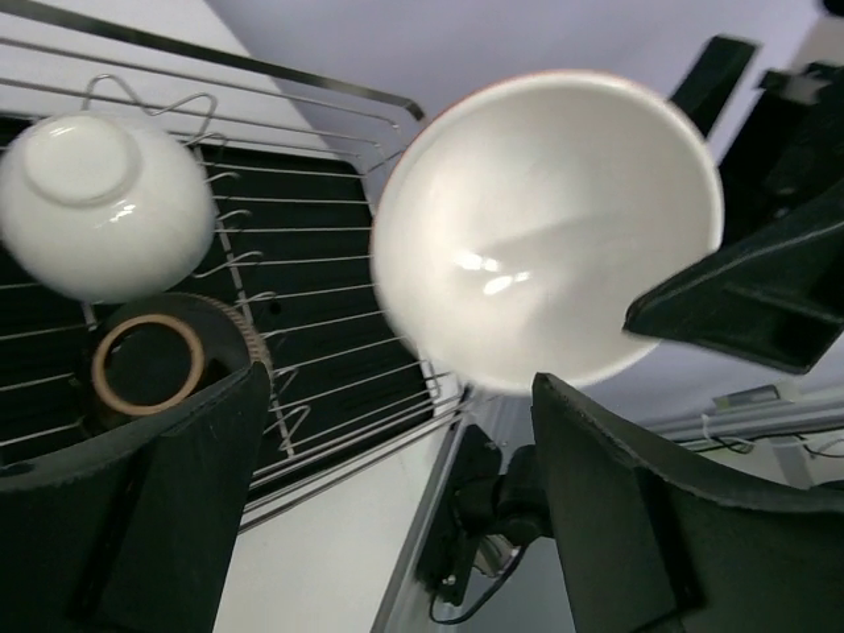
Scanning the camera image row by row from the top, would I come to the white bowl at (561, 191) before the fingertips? yes
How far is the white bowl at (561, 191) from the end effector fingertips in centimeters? 9.1cm
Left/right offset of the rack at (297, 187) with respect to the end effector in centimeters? left by 11.7cm
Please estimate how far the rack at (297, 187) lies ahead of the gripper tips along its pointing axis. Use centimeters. 33.2cm
